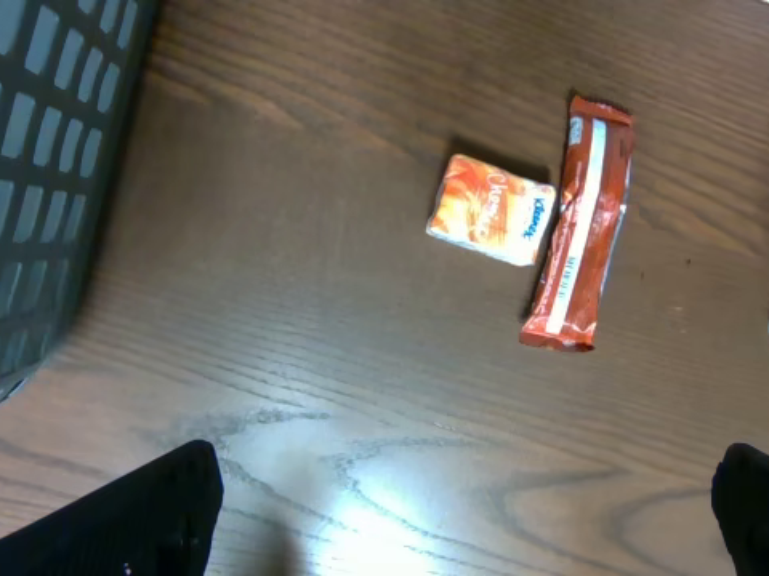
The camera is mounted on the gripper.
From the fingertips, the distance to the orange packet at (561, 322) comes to 26.2 centimeters.
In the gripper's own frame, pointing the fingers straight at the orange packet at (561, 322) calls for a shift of 6.5 centimeters to the right and 10.1 centimeters down.
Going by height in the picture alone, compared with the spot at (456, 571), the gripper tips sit higher.
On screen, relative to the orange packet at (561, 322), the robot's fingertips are lower.
